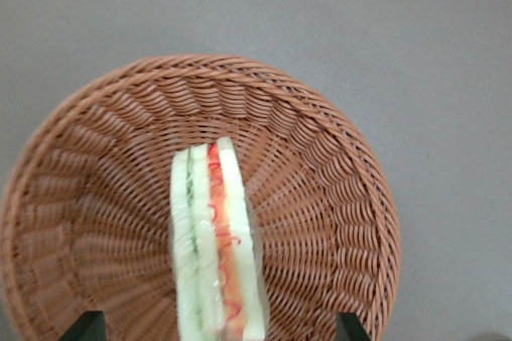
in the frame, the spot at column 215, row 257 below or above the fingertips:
Above.
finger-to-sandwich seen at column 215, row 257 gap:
7.5 cm.
